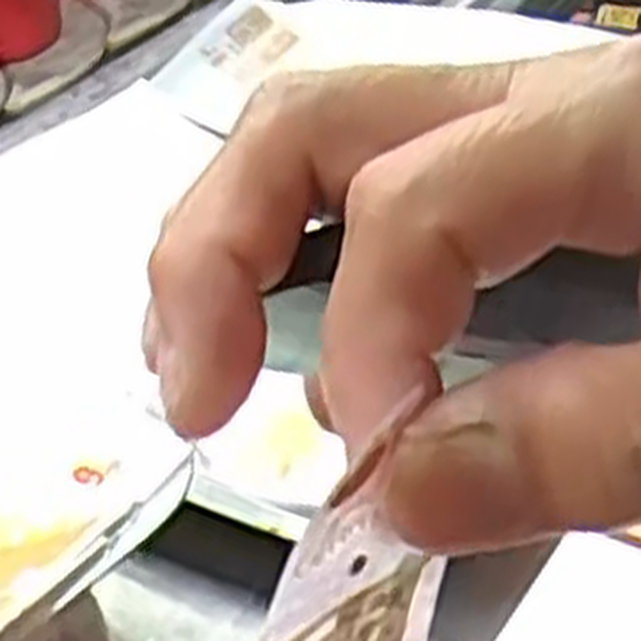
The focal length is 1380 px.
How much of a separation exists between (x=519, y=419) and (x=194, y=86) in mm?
566

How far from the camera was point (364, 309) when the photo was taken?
174 mm

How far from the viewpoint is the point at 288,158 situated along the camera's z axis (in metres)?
0.19

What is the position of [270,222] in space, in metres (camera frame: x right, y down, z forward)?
(-0.007, -0.014, 0.192)

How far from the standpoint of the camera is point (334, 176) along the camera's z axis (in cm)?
19.2

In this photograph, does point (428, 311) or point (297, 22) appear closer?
point (428, 311)

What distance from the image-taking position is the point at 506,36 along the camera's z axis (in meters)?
0.75

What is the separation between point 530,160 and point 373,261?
0.077ft

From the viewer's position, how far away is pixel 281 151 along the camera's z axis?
7.54 inches

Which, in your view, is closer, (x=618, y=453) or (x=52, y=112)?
(x=618, y=453)

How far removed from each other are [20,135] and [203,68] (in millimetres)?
109

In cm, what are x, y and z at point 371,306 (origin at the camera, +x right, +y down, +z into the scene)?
(0.6, -0.2, 17.3)

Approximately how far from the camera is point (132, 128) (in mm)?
678

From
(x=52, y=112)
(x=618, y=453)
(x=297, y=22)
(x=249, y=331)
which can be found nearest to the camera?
(x=618, y=453)

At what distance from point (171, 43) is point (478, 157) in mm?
580

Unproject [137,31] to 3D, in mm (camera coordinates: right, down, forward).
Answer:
(-103, -163, 771)

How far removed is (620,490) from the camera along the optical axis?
0.558 ft

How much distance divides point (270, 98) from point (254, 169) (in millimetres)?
12

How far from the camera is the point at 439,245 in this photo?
0.560 feet

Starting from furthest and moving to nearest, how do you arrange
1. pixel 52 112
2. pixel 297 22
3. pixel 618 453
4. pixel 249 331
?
pixel 297 22 → pixel 52 112 → pixel 249 331 → pixel 618 453

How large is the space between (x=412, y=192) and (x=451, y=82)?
33 millimetres

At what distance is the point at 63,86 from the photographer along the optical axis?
2.326 feet

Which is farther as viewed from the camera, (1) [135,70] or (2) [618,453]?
(1) [135,70]
